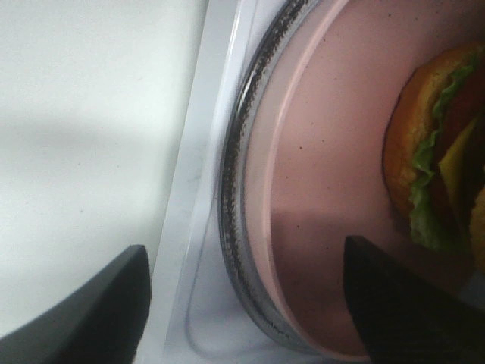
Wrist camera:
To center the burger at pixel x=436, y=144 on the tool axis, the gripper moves 8 centimeters to the right and 2 centimeters up.
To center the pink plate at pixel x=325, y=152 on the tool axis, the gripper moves 4 centimeters to the right and 2 centimeters up.
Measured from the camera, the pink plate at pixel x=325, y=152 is 18 centimeters away.
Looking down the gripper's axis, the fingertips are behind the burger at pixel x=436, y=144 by 5 centimeters.
